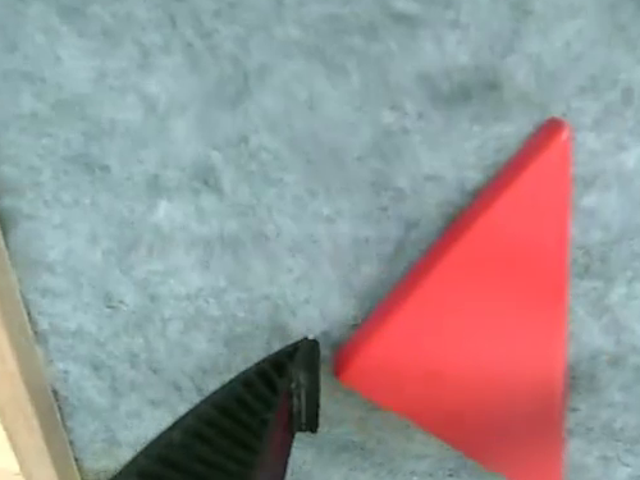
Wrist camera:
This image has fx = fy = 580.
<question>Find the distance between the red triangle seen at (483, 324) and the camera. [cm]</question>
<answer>About 12.0 centimeters</answer>
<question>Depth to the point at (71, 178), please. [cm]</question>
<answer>About 12.0 centimeters</answer>
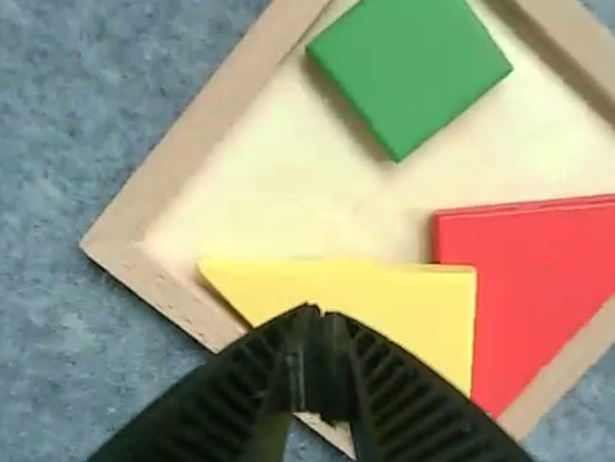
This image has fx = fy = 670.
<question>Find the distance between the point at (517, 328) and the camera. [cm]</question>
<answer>About 16.8 centimeters</answer>
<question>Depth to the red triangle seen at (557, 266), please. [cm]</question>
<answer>About 16.4 centimeters</answer>
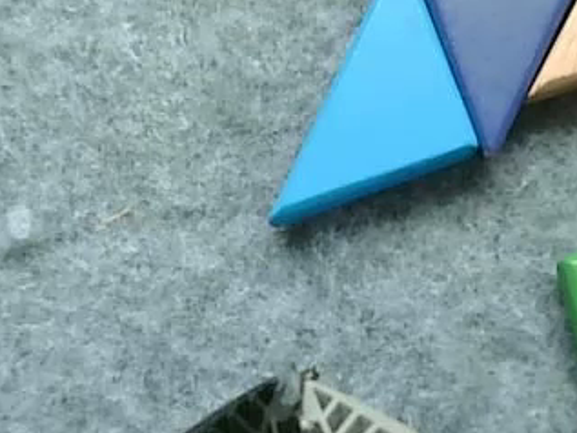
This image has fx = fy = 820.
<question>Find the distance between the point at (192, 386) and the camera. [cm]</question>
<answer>About 13.5 centimeters</answer>
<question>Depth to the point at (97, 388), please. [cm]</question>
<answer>About 13.8 centimeters</answer>
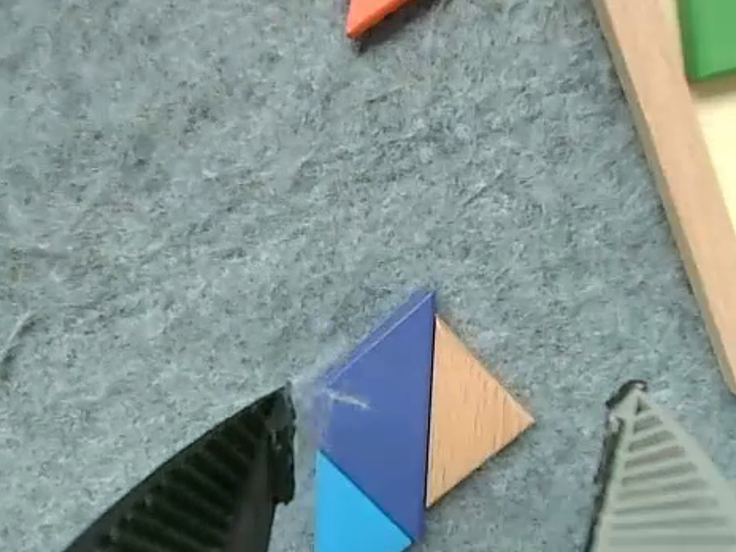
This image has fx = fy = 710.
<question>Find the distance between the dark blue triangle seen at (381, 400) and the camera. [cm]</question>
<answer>About 17.0 centimeters</answer>
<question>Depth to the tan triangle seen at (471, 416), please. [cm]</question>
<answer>About 17.0 centimeters</answer>
